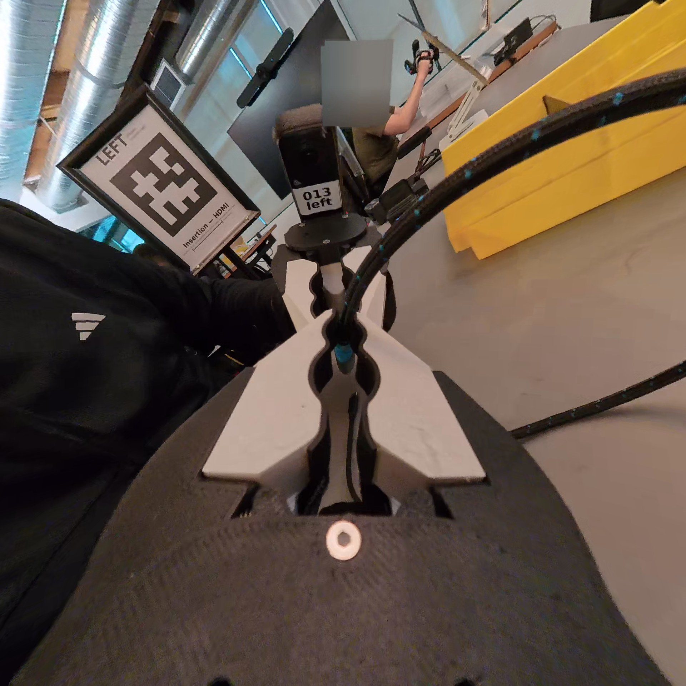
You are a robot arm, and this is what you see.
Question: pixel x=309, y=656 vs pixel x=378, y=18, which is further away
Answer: Pixel x=378, y=18

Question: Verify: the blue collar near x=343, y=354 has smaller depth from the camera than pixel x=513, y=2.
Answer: Yes

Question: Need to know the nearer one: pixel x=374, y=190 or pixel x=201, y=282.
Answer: Pixel x=201, y=282

